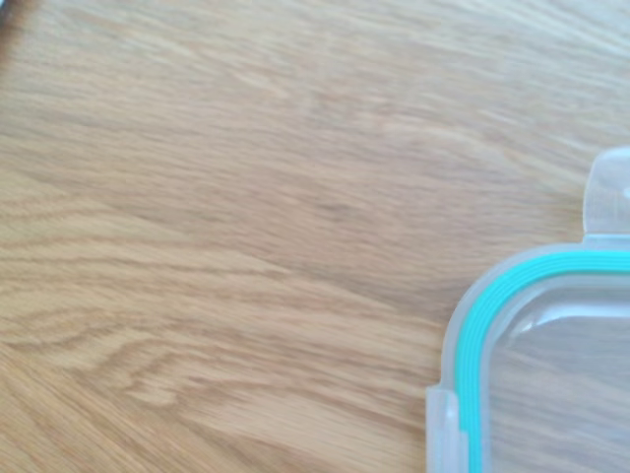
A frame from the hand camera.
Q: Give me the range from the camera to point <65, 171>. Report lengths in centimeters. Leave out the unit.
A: 18.3
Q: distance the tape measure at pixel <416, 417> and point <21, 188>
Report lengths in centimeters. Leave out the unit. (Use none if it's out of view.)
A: none
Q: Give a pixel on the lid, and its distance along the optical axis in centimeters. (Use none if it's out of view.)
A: <536, 366>, 16.4 centimetres
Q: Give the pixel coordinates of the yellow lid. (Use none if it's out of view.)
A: none
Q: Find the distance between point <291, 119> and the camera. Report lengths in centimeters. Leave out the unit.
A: 18.2
